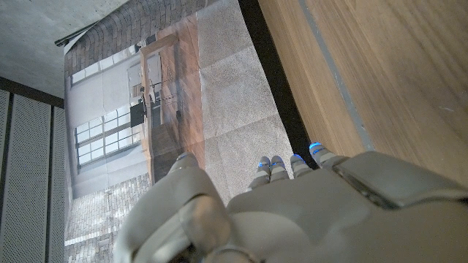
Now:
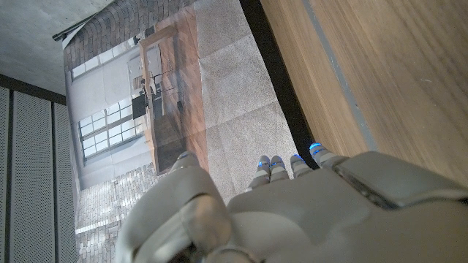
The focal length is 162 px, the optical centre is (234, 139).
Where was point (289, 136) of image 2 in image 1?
[289, 150]
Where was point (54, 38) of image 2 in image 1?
[56, 43]
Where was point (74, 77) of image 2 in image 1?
[74, 82]
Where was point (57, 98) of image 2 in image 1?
[57, 102]
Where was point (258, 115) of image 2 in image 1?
[258, 128]
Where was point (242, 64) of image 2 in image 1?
[243, 75]
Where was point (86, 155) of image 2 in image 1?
[81, 162]
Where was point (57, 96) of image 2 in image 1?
[58, 100]
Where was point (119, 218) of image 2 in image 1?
[111, 231]
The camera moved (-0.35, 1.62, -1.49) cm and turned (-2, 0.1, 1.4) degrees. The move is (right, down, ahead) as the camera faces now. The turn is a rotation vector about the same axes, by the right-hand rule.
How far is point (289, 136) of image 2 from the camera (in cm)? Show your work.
Match in image 1: (289, 150)
Lens distortion: small
With the camera's turn undone = (289, 150) rotated by (2, -0.1, -1.4) degrees = (289, 143)
Shift in y = 143 - 136 = 7 px, too small to triangulate
Depth: about 45.0 cm
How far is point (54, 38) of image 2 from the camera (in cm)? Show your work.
Match in image 1: (56, 43)
Lens distortion: small, but non-square pixels can throw off triangulation
Depth: about 79.1 cm
